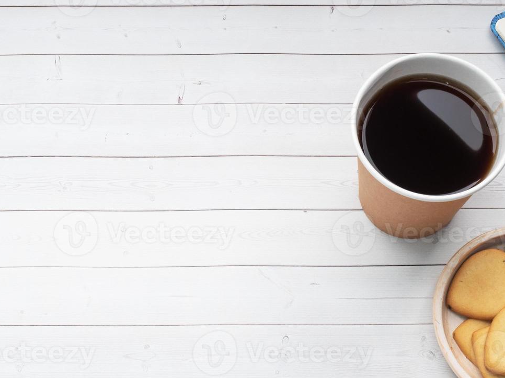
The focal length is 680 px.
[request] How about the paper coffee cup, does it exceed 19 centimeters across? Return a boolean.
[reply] false
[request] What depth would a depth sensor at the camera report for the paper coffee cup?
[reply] Estimated at 37.8 centimeters.
